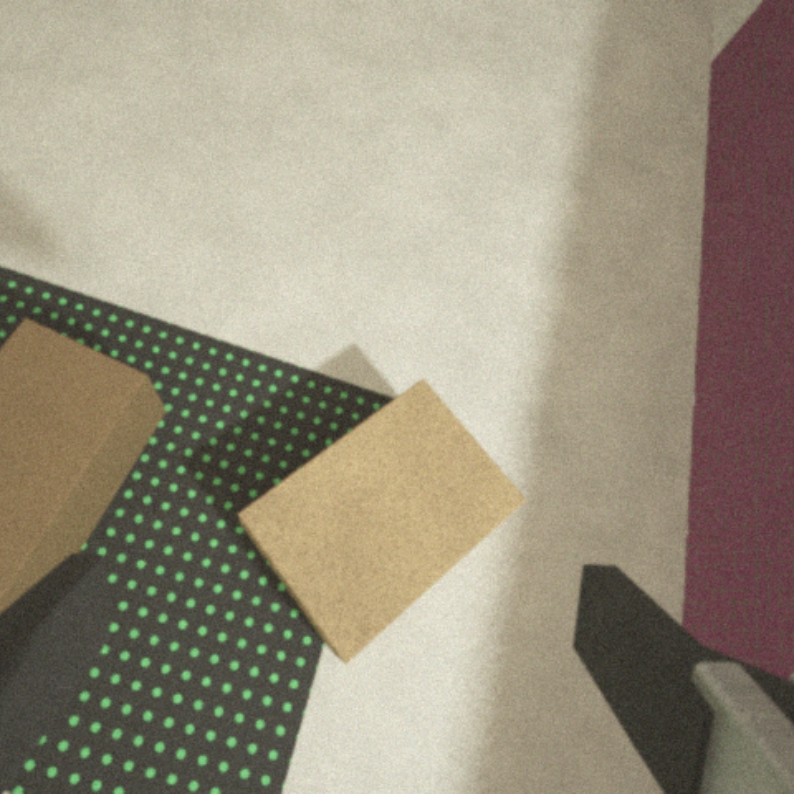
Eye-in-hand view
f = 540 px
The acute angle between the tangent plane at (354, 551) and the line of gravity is 90 deg.
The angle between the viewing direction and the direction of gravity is 24 deg.
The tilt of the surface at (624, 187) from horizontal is 0 deg.
